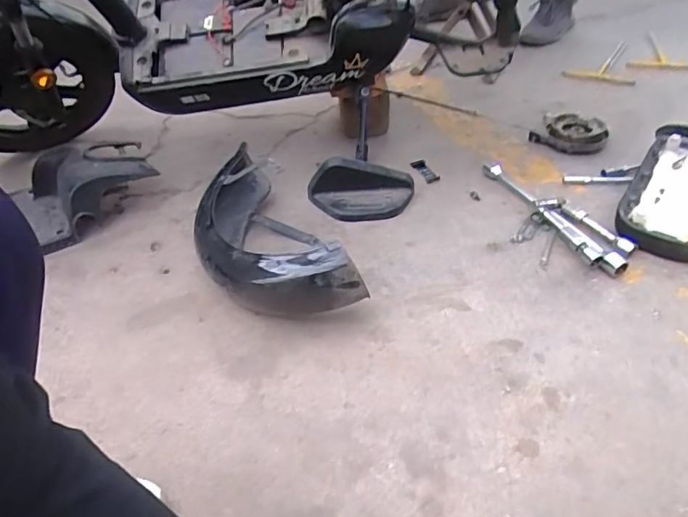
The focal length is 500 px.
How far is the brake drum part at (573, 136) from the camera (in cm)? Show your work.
Opposite edges: (530, 130), (605, 146)
Actual size ≈ 16.4 cm
Size in pixels = sqrt((605 - 530)^2 + (146 - 130)^2) = 77 px
Distance from the camera = focal length * actual size / size in pixels = 500 * 16.4 / 77 = 106.5 cm
